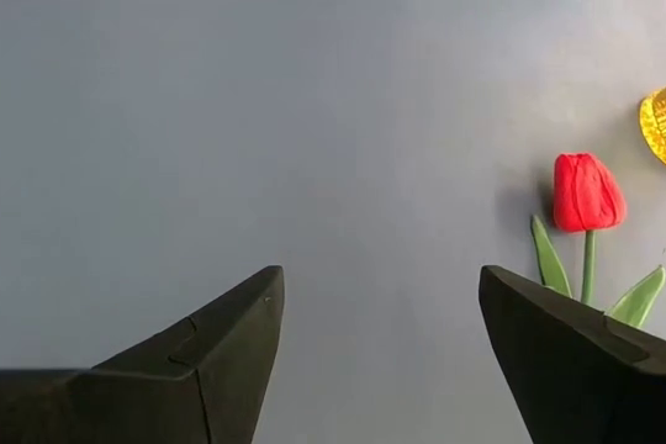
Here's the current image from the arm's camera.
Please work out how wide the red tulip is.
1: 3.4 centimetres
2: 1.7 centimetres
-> 1: 3.4 centimetres
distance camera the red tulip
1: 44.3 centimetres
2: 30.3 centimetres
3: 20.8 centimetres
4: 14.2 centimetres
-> 3: 20.8 centimetres
